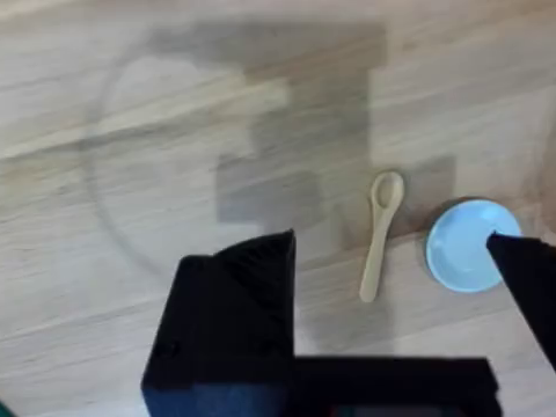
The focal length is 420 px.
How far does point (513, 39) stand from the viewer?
0.312 m

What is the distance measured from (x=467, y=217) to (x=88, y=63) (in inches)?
12.22

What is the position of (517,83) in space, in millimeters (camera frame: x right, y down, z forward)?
(185, -96, 319)

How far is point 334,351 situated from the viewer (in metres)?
0.364

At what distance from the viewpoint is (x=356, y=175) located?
1.087ft

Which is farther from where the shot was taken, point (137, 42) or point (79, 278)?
point (79, 278)

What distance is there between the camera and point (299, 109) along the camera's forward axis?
1.048ft

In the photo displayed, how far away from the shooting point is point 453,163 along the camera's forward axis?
0.331 metres

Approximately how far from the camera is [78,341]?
35.6 cm

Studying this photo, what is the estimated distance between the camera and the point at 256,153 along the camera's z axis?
32.6cm

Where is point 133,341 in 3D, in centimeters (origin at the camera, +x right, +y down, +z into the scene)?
(-12.0, 11.1, 35.7)

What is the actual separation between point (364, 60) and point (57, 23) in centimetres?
22.0

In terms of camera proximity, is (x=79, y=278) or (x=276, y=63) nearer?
(x=276, y=63)

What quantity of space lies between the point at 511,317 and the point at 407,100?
0.213 m

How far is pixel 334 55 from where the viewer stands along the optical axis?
312mm

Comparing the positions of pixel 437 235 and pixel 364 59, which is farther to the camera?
pixel 437 235

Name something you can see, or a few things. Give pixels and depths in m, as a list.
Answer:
- wooden spoon [379,235]: 0.337 m
- light blue plate [469,246]: 0.342 m

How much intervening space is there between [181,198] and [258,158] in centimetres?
6.8
